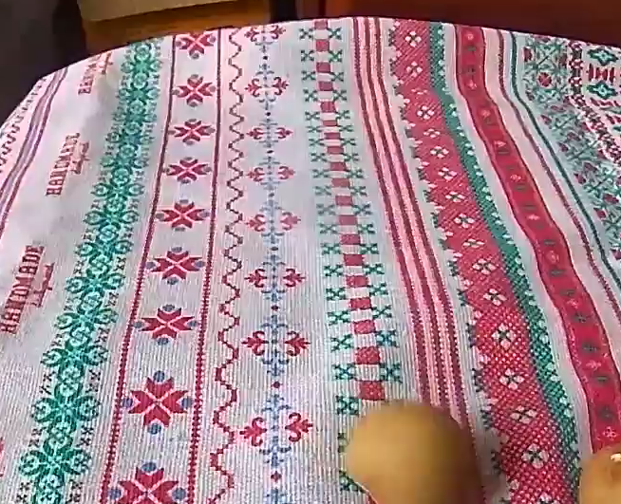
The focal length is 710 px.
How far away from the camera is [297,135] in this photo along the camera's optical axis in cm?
29.1

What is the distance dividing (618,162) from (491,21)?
99 mm

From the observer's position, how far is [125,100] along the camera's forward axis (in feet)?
1.01

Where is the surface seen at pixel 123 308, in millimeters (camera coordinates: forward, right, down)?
(212, -57, 16)

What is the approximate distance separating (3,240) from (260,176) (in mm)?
98

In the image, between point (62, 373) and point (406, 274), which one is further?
point (406, 274)

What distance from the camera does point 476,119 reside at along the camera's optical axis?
0.30 meters

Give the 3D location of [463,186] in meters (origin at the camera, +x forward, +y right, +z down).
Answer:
(0.267, 0.058, -0.026)

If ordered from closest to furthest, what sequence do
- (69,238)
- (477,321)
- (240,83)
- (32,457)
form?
(32,457), (477,321), (69,238), (240,83)

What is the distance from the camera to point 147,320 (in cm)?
20.7

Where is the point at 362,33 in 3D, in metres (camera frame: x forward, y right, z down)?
(0.319, 0.024, -0.102)

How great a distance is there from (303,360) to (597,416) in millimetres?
84

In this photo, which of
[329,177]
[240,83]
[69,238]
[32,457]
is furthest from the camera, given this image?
[240,83]

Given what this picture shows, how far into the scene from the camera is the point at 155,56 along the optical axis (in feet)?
1.06

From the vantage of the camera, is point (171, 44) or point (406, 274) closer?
point (406, 274)

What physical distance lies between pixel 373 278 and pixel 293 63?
0.14m

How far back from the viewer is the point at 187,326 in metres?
0.20

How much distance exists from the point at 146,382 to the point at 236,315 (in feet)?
0.12

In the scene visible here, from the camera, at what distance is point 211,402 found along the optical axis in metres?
0.18

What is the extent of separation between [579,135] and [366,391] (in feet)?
0.59

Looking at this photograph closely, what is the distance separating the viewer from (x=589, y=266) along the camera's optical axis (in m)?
0.23

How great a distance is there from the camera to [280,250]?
0.24 metres
